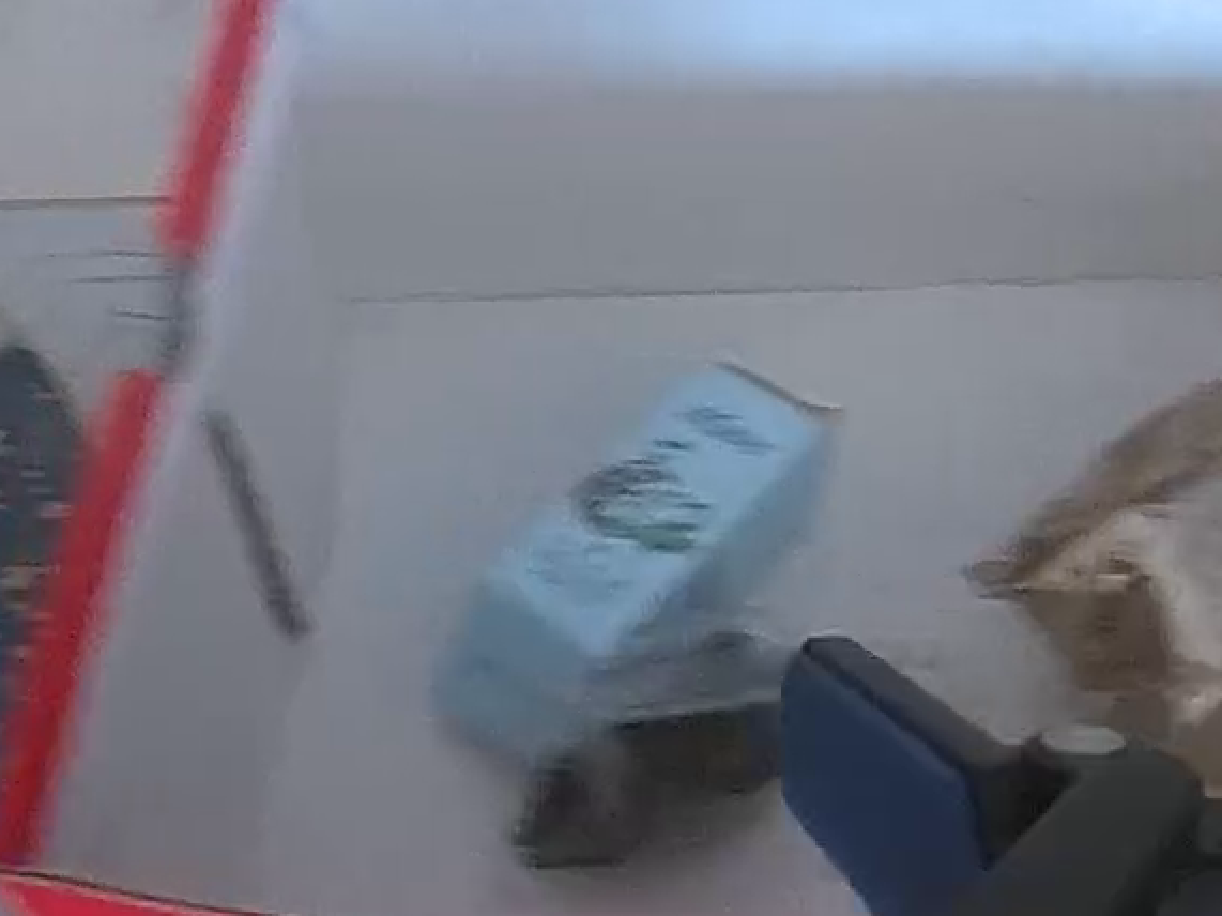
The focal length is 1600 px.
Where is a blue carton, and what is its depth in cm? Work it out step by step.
Position in the image: (660, 542)
Endpoints: (502, 754), (767, 386)
Span in pixels = √((767 - 502)² + (754 - 386)²) = 453 px
Real span ≈ 9.0 cm
Distance = focal length × real span / span in pixels = 1600 × 9.0 / 453 = 31.8 cm
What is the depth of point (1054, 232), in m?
0.350
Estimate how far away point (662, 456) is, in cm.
30.7
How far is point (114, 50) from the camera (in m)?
0.491
